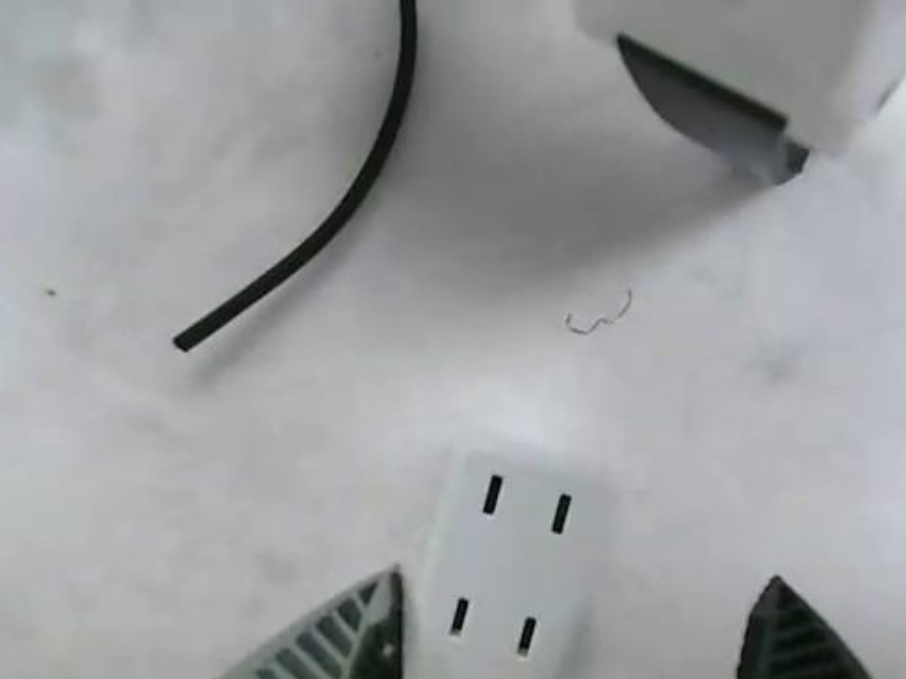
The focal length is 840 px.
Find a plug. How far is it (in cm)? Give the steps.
Position in the image: (513, 546)
Opposite edges: (422, 579), (578, 619)
Size in pixels = sqrt((578 - 422)^2 + (619 - 579)^2) = 161 px
Physical size ≈ 3.1 cm
Distance = focal length * physical size / size in pixels = 840 * 3.1 / 161 = 16.2 cm
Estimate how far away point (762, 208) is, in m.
0.154
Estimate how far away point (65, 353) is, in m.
0.165
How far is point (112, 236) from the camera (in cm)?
16.2
